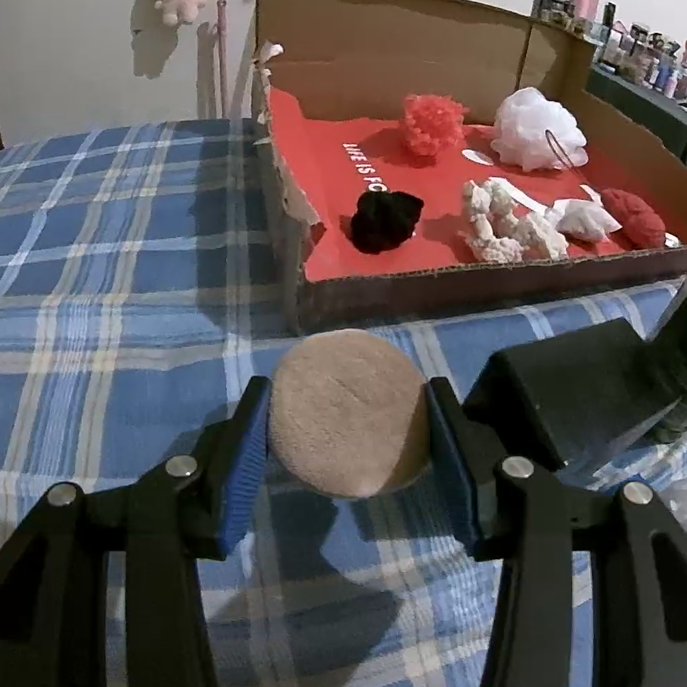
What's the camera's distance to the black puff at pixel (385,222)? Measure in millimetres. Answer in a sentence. Relative to the camera, the black puff at pixel (385,222) sits at a depth of 231 mm.
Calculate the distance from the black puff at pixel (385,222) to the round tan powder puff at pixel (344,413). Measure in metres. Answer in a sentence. Measured point to point, the black puff at pixel (385,222) and the round tan powder puff at pixel (344,413) are 0.143 m apart.
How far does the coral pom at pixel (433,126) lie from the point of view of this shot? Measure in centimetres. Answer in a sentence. The distance from the camera to the coral pom at pixel (433,126) is 31.6 cm.
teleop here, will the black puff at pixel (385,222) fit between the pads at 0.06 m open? yes
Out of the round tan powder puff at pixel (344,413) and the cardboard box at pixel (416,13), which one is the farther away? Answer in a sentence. Out of the round tan powder puff at pixel (344,413) and the cardboard box at pixel (416,13), the one further from the camera is the cardboard box.
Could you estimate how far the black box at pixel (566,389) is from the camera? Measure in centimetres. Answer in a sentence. The black box at pixel (566,389) appears at a camera distance of 10.8 cm.
